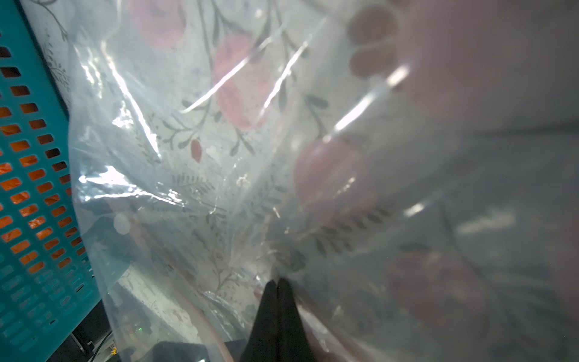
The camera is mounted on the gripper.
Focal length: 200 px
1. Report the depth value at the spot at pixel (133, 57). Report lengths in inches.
About 3.5 in.
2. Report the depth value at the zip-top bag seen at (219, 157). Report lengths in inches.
About 3.4 in.
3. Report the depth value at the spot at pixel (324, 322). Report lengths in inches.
About 3.4 in.
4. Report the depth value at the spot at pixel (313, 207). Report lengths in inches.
About 2.7 in.
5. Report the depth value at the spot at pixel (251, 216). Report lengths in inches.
About 3.5 in.
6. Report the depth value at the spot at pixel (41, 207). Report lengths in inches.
About 6.2 in.
